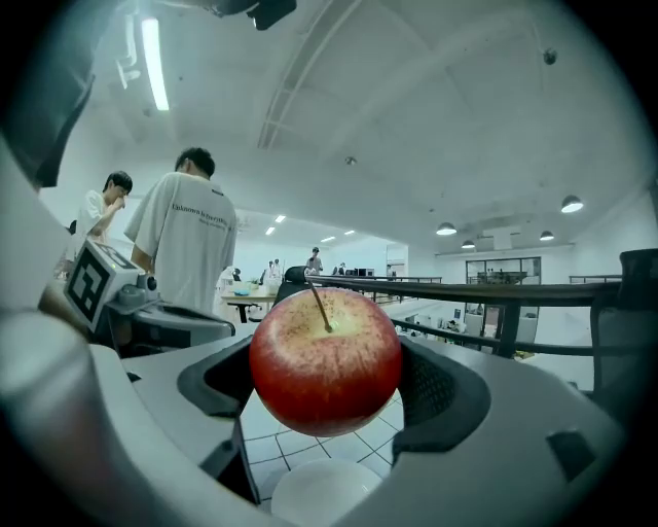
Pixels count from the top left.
Question: Please compute the straight-line distance between the spot at <403, 226> and the spot at <357, 156>. In centimetres, please.
Answer: 260 centimeters

Question: What's the 3D distance the spot at <380, 203> to the spot at <317, 169> (centimetres)?
Answer: 191 centimeters

Question: I'd like the distance from the camera to the spot at <234, 132>. In centimetres, please.
Answer: 205 centimeters

Question: From this vantage point, how far off is the spot at <414, 156> (centimetres)?
Answer: 260 centimeters

Question: So how far away from us is the spot at <403, 226> in this picture (centimetres)?
Answer: 447 centimeters

Question: Depth estimate for the spot at <380, 203>, please. In centimetres, please.
Answer: 392 centimeters

